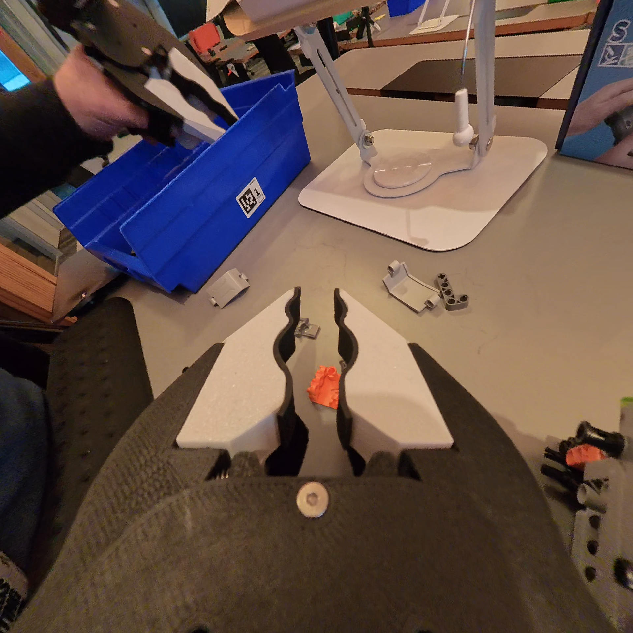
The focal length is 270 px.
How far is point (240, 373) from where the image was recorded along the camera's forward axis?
8.1cm

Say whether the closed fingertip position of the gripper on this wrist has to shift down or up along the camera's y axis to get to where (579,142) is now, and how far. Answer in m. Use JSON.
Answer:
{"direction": "up", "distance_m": 0.133}

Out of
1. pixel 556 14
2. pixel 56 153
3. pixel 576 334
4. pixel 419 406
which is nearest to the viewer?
pixel 419 406

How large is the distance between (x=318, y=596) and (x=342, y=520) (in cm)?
1.0

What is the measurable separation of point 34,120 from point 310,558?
1.492ft

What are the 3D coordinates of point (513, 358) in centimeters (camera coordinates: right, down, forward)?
(12.4, 2.7, 16.7)

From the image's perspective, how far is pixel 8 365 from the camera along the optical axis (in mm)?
295

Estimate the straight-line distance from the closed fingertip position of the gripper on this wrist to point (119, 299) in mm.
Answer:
312

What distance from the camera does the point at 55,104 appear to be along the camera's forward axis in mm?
282

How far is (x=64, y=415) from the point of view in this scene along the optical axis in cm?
24.3

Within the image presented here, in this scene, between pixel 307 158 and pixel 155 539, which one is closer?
pixel 155 539

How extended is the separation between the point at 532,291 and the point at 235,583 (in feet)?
0.739

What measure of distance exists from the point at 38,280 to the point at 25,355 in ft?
1.248

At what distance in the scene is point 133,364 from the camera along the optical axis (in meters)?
0.266

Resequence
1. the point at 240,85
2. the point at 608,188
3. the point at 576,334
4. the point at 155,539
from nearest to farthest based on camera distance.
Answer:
the point at 155,539
the point at 576,334
the point at 608,188
the point at 240,85

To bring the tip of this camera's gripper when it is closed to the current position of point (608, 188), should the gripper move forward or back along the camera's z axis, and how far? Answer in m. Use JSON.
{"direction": "forward", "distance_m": 0.056}

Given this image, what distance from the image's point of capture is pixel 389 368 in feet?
0.275

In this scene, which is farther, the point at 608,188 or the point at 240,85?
the point at 240,85

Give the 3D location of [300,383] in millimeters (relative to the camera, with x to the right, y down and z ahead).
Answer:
(-13, 52, 207)

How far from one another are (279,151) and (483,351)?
0.328 m

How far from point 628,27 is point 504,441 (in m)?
0.282

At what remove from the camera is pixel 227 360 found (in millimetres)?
86

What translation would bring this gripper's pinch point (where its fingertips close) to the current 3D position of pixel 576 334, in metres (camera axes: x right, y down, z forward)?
(0.158, 0.026, 0.010)

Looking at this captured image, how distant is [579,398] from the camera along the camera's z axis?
14.5 centimetres

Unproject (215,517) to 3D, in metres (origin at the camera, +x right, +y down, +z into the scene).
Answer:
(-0.018, 0.036, 0.047)

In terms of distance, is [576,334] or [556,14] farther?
[556,14]

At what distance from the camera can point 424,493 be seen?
0.166ft
